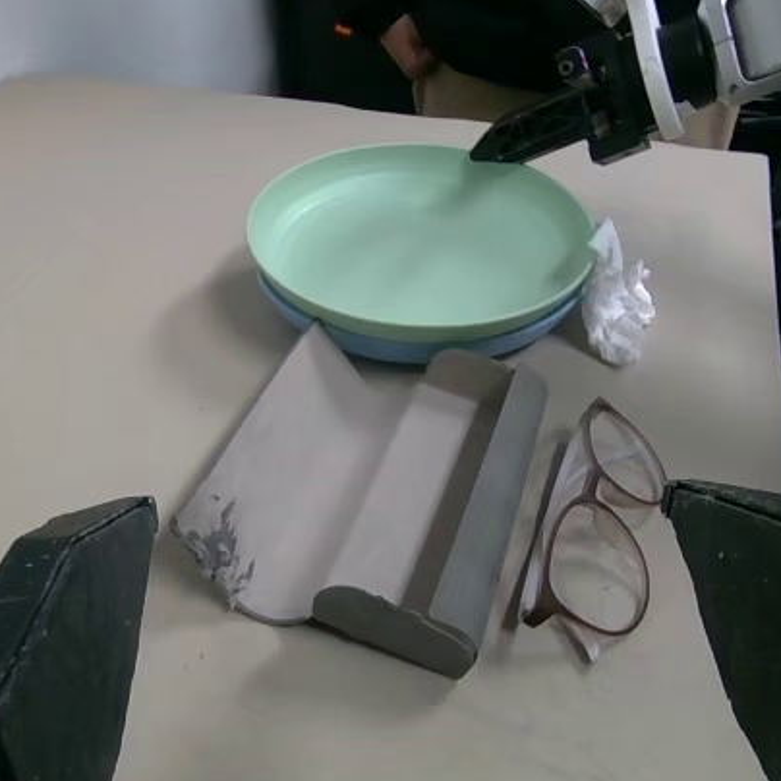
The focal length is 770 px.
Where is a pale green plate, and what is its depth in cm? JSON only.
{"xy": [401, 242], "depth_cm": 47.1}
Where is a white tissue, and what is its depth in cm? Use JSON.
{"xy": [619, 312], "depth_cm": 40.0}
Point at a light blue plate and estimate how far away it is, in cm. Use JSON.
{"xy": [376, 348], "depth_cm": 38.0}
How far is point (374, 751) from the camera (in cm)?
22.5
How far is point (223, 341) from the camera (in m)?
0.409
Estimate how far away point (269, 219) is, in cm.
45.3
